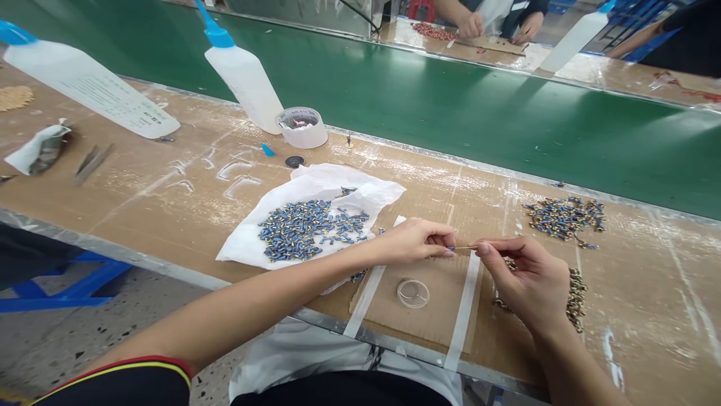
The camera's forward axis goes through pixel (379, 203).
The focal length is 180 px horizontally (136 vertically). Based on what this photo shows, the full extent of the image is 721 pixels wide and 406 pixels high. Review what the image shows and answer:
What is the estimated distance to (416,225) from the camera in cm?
23.0

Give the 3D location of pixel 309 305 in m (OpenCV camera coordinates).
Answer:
(-0.092, 0.179, 0.235)

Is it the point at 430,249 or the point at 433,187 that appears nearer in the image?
the point at 430,249

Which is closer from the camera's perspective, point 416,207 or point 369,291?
point 369,291

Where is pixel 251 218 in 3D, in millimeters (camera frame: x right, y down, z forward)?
(-193, 31, 270)

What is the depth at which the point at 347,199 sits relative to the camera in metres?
0.295

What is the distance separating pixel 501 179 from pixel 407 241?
0.288m

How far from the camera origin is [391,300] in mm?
240

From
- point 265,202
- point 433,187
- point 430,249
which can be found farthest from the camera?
point 433,187

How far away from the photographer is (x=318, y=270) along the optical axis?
20.0 centimetres

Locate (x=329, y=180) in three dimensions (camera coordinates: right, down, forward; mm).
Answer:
(-84, -49, 302)

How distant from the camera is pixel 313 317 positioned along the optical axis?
0.229 meters

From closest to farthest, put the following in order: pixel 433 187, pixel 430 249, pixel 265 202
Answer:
pixel 430 249 < pixel 265 202 < pixel 433 187

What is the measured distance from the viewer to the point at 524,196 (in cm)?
34.6

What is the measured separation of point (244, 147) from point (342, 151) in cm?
19.6

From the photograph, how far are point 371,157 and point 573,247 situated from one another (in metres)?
0.420

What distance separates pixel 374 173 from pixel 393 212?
11.0 cm

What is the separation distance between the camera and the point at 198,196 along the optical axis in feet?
0.979

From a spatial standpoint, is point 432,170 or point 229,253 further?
point 432,170

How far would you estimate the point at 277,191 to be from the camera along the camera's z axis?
28.6 centimetres

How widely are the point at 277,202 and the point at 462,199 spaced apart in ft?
1.055

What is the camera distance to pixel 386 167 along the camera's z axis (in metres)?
0.355

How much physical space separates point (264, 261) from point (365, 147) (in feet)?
1.055
